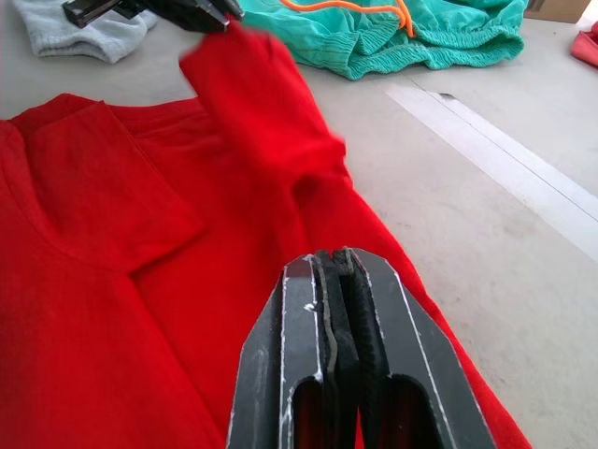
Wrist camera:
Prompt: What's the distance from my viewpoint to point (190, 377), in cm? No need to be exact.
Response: 14 cm or so.

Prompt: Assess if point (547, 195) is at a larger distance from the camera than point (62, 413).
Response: yes

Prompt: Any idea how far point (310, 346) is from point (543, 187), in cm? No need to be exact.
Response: It's about 24 cm.

